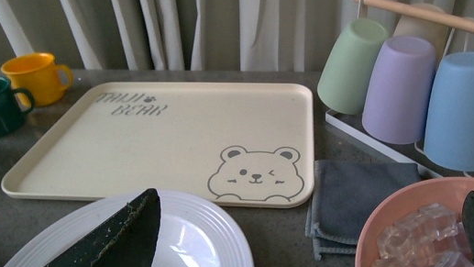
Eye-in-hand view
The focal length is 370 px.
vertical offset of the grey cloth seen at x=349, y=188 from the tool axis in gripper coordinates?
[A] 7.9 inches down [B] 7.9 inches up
[A] 7.9 inches down
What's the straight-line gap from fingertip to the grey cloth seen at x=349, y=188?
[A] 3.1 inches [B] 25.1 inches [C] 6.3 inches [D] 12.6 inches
[D] 12.6 inches
